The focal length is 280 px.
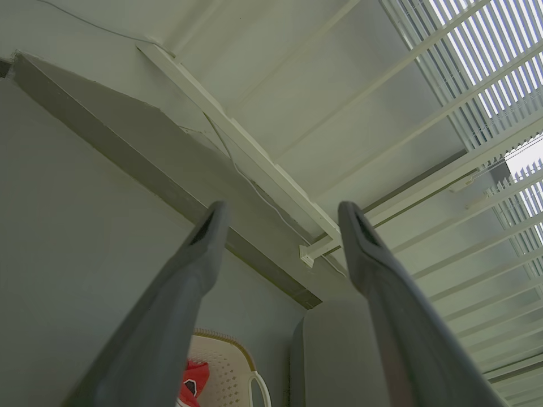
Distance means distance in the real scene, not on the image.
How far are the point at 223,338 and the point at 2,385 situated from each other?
31.6 centimetres

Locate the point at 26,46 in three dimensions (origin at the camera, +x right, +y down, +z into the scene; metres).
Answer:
(-0.534, -0.342, 0.566)

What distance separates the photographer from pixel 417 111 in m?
0.844

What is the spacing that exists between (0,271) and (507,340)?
1924 millimetres

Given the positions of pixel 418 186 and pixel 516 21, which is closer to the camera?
pixel 516 21

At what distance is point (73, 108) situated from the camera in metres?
0.640

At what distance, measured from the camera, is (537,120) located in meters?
0.722

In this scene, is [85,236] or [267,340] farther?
[267,340]

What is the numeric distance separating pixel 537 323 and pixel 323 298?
3.627 ft

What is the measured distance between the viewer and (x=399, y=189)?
1015mm

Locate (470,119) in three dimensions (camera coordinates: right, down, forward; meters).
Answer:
(0.611, -0.258, 0.819)

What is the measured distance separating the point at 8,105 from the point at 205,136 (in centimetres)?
55.5

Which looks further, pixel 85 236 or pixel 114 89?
pixel 114 89

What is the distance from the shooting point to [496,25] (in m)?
0.668

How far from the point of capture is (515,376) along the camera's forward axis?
1.446 m

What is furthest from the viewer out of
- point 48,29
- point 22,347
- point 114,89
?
point 114,89

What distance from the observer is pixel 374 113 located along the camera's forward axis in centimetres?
86.0

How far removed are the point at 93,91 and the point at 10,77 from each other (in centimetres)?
17.1

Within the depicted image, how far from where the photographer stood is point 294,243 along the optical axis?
1.111 m

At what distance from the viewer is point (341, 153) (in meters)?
0.941

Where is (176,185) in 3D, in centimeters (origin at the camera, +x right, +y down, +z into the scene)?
(-25.8, -4.9, 75.5)

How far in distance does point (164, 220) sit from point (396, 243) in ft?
3.172

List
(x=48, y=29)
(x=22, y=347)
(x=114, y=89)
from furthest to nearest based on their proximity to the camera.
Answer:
(x=114, y=89) → (x=48, y=29) → (x=22, y=347)
